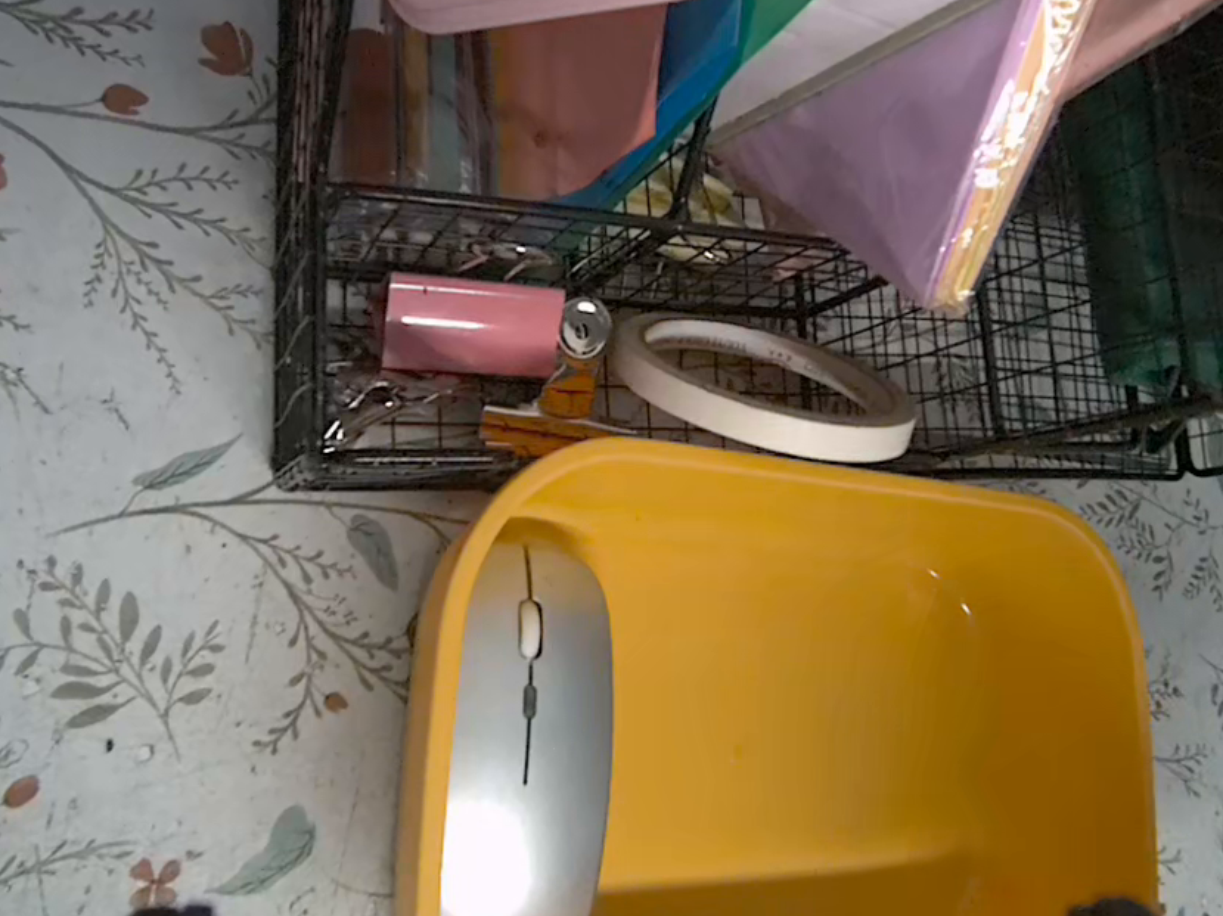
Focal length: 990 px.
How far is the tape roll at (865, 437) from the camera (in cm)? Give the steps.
Physical size ≈ 8.7 cm
Edge pixels: (612, 342), (912, 435)
Size in pixels = √((912 - 612)² + (435 - 342)²) = 314 px
Depth = focal length · physical size / size in pixels = 990 · 8.7 / 314 = 27.4 cm
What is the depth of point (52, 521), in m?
0.25
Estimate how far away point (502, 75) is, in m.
0.29
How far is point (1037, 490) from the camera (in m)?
0.41
